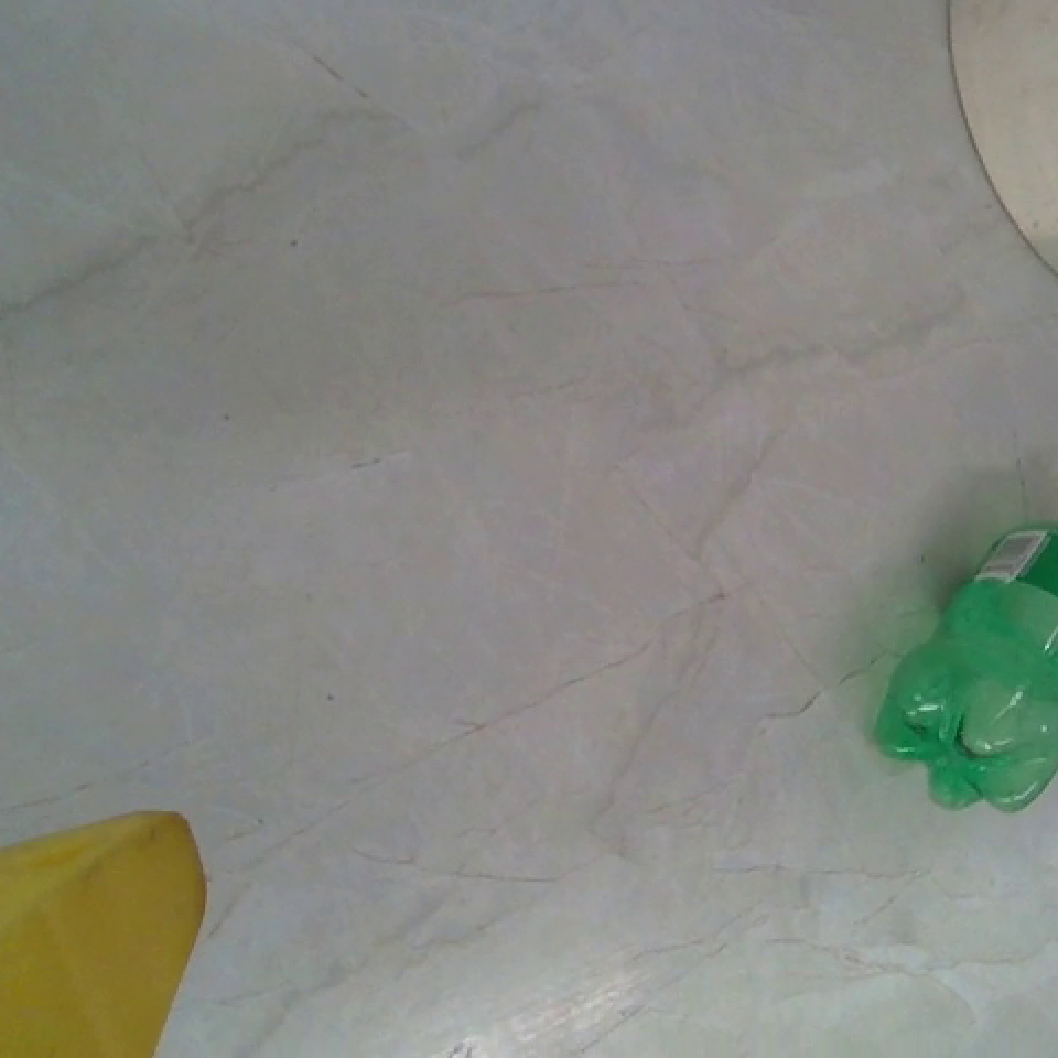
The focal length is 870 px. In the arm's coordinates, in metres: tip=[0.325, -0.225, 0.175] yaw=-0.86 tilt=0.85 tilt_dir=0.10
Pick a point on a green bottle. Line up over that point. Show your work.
Green bottle: at (1019, 664)
Where the gripper would land: (297, 778)
Gap right in the picture ≈ 0.222 m
Gap up in the picture ≈ 0.031 m
Picture right, in the arm's axes = (cos(yaw), sin(yaw)) = (cos(-0.86), sin(-0.86)) = (0.652, -0.758)
Picture up, in the arm's axes = (-sin(yaw), cos(yaw)) = (0.758, 0.652)
Move = gap right · picture right + gap up · picture up = 0.222 · (0.652, -0.758) + 0.031 · (0.758, 0.652) = (0.168, -0.148) m
Goal = tip + move = (0.325, -0.225) + (0.168, -0.148) = (0.493, -0.373) m
Length of the move = √(0.168² + (-0.148)²) = 0.224 m
Lined up already (within 0.02 m)? 0.224 ≥ 0.02, so no
